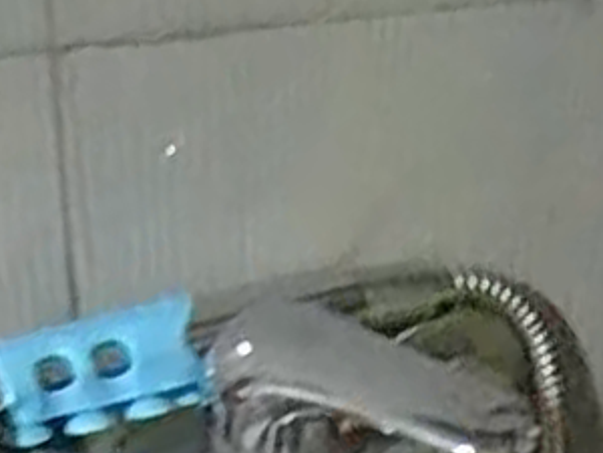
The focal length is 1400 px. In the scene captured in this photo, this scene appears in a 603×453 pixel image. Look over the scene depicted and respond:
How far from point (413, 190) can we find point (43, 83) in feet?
0.462

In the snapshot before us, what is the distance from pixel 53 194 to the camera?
1.555 feet

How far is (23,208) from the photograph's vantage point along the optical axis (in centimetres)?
47.4

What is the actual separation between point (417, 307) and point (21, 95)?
15.7 centimetres

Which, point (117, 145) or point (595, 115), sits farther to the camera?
point (595, 115)

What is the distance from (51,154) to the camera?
465 millimetres

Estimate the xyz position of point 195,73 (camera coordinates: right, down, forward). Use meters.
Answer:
(-0.034, -0.050, 0.456)

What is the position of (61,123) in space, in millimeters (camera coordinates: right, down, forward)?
(-79, -34, 456)

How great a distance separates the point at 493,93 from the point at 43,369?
0.603ft

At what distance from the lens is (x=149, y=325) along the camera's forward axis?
0.459m

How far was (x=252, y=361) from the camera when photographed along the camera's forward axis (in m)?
0.454

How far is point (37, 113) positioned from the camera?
17.76 inches

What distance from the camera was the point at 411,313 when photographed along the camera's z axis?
50.0 centimetres

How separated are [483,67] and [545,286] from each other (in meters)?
0.097

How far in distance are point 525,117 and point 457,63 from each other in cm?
3.9

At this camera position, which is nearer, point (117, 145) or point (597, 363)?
point (117, 145)

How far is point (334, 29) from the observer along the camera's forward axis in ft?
1.522

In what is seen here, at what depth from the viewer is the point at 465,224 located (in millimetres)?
522

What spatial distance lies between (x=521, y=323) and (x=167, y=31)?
174 millimetres

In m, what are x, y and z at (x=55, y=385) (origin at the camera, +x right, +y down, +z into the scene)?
(-0.077, 0.050, 0.440)
